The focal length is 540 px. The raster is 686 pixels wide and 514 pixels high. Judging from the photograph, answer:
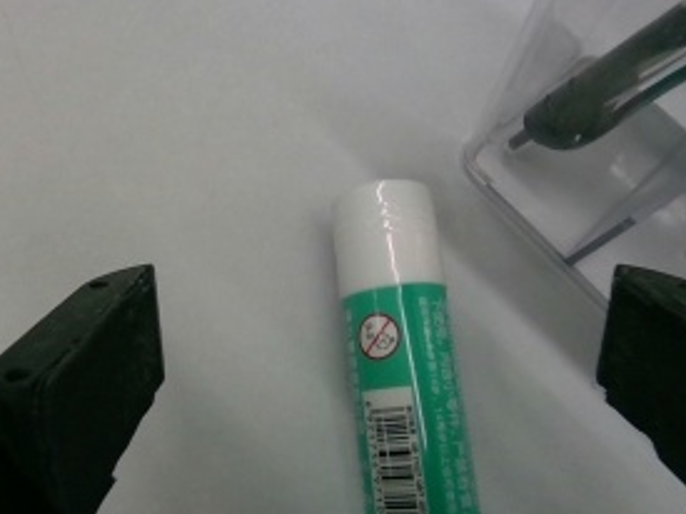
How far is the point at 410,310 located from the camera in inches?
4.69

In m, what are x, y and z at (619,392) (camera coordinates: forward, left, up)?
(0.091, -0.046, -0.023)

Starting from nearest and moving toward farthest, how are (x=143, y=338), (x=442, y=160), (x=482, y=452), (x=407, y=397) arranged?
(x=143, y=338), (x=407, y=397), (x=482, y=452), (x=442, y=160)

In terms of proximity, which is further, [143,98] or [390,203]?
[143,98]

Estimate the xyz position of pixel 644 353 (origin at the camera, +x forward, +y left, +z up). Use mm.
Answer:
(84, -47, -15)

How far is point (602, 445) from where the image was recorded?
0.136m

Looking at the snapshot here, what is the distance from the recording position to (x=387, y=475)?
0.111 m

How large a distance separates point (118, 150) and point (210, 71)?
3.7 cm

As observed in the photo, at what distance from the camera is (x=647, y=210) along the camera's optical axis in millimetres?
154

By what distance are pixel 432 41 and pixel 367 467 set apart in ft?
0.416

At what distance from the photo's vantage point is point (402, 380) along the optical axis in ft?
0.377

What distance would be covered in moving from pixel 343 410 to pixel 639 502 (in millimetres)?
75

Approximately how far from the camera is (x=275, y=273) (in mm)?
147

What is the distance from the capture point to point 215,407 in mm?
137

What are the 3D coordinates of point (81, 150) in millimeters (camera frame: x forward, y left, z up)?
(157, 77, 31)

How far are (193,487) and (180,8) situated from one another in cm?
14.3

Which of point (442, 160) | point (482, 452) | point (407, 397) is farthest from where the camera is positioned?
point (442, 160)

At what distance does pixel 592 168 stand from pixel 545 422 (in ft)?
0.241

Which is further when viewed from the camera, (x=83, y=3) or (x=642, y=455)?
(x=83, y=3)

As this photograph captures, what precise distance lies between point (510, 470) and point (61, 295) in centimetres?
12.5

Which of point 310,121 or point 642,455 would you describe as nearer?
point 642,455

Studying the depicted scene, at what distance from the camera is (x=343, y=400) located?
0.452 feet

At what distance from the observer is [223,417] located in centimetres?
13.6
